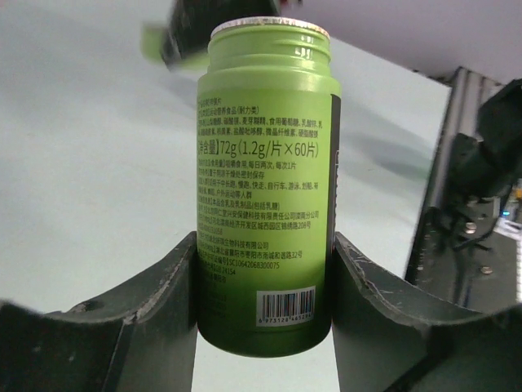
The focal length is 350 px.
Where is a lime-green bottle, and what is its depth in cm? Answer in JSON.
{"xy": [267, 87], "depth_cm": 10.0}
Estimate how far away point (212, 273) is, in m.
0.113
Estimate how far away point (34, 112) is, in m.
0.436
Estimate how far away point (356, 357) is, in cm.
8.7
